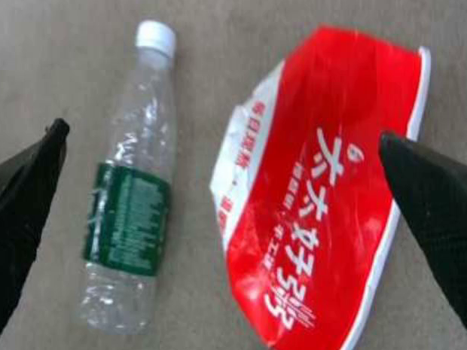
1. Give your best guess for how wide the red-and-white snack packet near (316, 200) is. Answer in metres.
0.102 metres
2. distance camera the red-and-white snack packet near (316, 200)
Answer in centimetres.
20.8 centimetres
